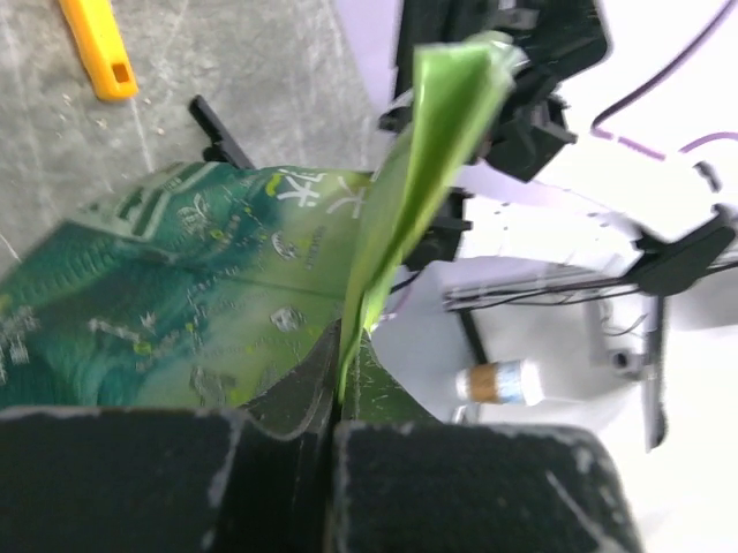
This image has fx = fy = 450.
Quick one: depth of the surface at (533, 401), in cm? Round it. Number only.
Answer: 83
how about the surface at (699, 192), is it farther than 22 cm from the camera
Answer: yes
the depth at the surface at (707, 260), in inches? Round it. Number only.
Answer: 18
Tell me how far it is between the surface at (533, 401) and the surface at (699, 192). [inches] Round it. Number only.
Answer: 20
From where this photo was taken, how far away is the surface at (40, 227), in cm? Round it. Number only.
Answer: 26
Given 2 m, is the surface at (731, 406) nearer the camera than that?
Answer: yes
